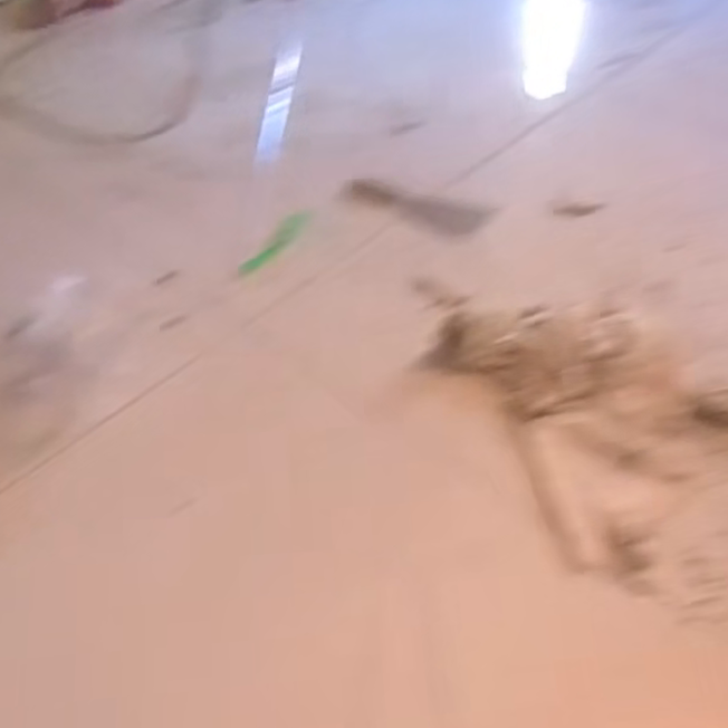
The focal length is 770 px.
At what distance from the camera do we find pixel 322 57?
4.473 feet

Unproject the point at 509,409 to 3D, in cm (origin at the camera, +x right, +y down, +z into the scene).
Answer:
(15.2, 4.7, 79.6)

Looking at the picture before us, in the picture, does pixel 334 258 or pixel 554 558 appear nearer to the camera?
pixel 554 558

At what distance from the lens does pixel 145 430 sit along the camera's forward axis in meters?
0.83

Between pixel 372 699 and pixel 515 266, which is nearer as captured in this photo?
pixel 372 699

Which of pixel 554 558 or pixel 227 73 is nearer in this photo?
pixel 554 558

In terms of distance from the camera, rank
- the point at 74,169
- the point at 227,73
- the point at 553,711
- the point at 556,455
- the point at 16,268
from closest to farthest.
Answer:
1. the point at 553,711
2. the point at 556,455
3. the point at 16,268
4. the point at 74,169
5. the point at 227,73

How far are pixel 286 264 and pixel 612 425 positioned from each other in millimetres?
450

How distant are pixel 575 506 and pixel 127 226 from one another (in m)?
0.66

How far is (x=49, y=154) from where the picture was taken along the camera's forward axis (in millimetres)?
1214

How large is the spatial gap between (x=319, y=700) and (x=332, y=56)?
1.10 meters

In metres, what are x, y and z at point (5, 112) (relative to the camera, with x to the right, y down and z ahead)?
(-0.615, -0.430, 1.345)

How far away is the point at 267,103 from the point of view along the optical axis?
51.02 inches

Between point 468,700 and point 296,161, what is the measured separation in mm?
800

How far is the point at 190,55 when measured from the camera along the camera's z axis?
1463mm

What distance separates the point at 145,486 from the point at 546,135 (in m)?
0.80

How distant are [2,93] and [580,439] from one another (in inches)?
46.67

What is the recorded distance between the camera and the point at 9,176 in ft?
3.80

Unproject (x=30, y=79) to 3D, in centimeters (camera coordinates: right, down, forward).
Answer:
(-59.9, -50.9, 141.4)

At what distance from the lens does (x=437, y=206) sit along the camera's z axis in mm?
1072

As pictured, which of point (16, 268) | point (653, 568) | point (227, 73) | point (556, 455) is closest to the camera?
point (653, 568)

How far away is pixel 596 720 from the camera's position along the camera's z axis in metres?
0.58

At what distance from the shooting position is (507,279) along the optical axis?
94.1 centimetres
